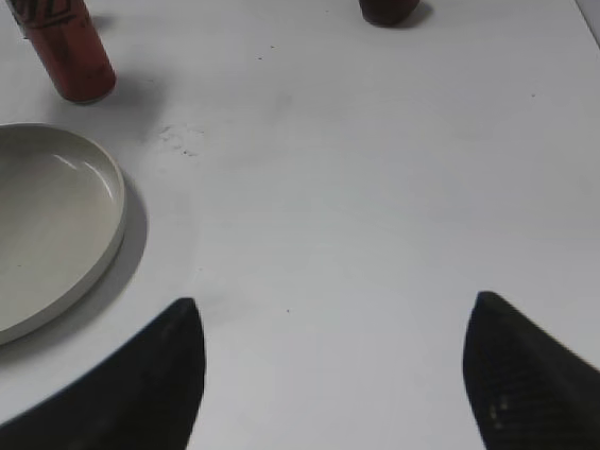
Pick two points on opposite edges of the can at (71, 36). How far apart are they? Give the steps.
Real size ≈ 5.9 cm
Edge pixels: (37, 54), (93, 25)
Size in pixels = √((93 − 37)² + (54 − 25)²) = 63 px
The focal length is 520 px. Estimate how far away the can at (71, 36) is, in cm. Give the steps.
Depth = focal length × real size / size in pixels = 520 × 5.9 / 63 = 48.7 cm
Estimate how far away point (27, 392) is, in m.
0.353
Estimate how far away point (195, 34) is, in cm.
60.3
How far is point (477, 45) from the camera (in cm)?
57.3
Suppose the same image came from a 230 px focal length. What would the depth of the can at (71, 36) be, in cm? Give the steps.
Depth = focal length × real size / size in pixels = 230 × 5.9 / 63 = 21.5 cm
